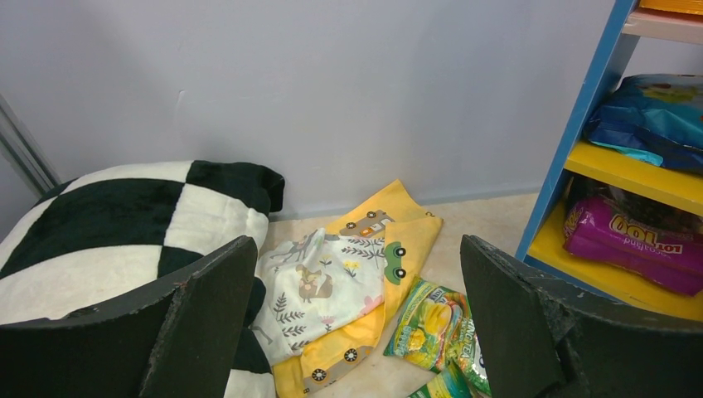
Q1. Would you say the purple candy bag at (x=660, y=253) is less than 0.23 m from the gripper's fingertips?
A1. no

